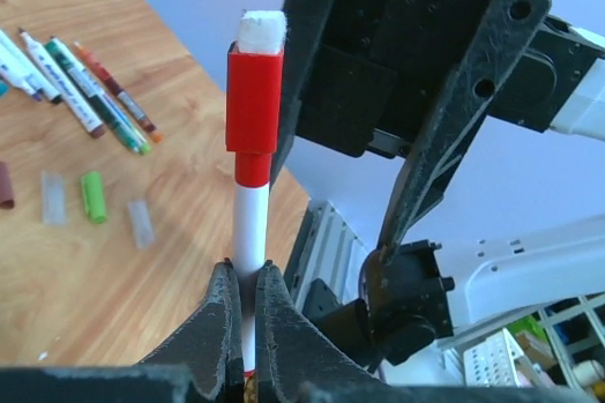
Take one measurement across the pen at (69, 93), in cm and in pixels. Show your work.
True span ~ 11.2 cm
Edges: (20, 29), (101, 135)
Span in the image = sqrt((101 - 20)**2 + (135 - 29)**2) = 133 px
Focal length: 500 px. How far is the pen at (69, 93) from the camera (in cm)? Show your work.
Distance = focal length * true span / span in the image = 500 * 11.2 / 133 = 42.1 cm
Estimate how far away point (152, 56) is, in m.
0.587
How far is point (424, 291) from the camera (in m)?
0.418
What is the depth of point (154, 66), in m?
0.575
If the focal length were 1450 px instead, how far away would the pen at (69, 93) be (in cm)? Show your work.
Distance = focal length * true span / span in the image = 1450 * 11.2 / 133 = 122.1 cm
